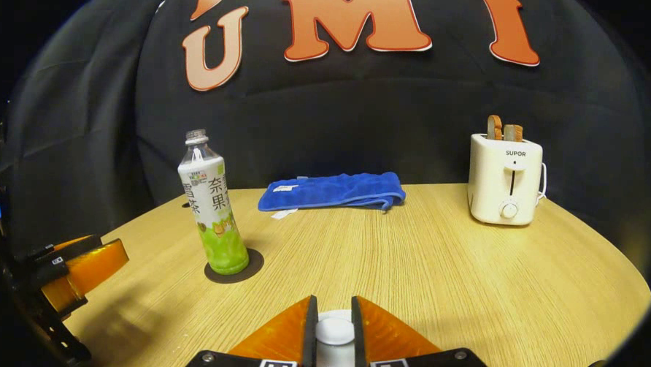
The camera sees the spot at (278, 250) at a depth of 34.1cm.
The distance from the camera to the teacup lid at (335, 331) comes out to 10.0cm.
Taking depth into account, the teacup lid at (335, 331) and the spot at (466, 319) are 15.1cm apart.
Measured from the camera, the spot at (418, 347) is 7.3cm away.
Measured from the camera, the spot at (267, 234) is 40.1cm away.
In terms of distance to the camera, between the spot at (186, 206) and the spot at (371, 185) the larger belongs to the spot at (186, 206).
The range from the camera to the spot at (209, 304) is 21.8cm.
